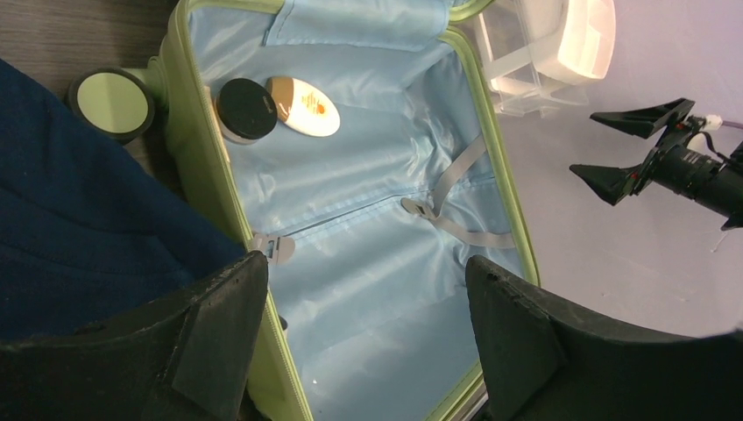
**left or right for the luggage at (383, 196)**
right

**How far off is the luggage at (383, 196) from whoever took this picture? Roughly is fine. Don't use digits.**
fifty-two centimetres

